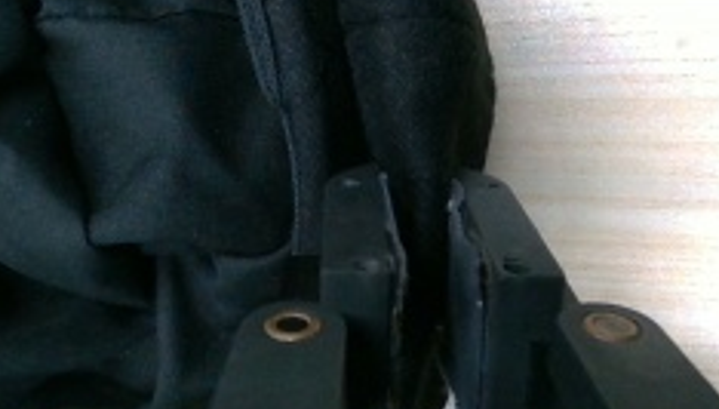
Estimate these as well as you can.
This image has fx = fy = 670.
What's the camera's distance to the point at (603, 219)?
Approx. 142mm
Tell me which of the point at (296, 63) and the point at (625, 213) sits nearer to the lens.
The point at (296, 63)
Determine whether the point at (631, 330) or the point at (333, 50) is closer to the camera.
The point at (631, 330)
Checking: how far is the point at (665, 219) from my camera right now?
Approx. 138mm
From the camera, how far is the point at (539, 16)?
Approx. 140mm
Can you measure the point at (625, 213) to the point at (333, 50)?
Approx. 73mm
